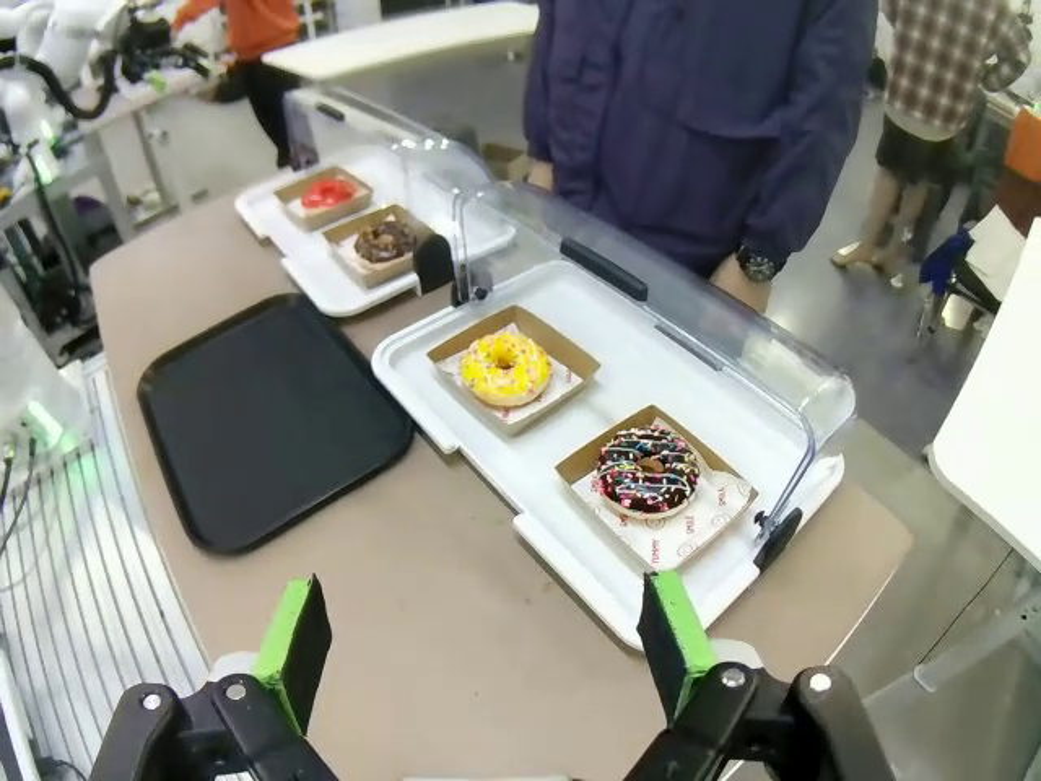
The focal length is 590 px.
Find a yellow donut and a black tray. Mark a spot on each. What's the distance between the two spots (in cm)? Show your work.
Yellow donut: pixel (508, 370), depth ~ 63.3 cm
Black tray: pixel (269, 414), depth ~ 61.8 cm
Gap across the image ~ 27.3 cm
Depth gap = 63.3 - 61.8 = 1.5 cm
Straight-line distance = sqrt(gap across the image**2 + depth gap**2) = sqrt(27.3**2 + 1.5**2) = 27.3 cm
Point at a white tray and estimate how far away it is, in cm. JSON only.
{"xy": [706, 399], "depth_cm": 61.6}
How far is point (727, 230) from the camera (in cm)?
75.5
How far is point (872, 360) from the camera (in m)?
1.916
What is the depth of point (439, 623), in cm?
45.9
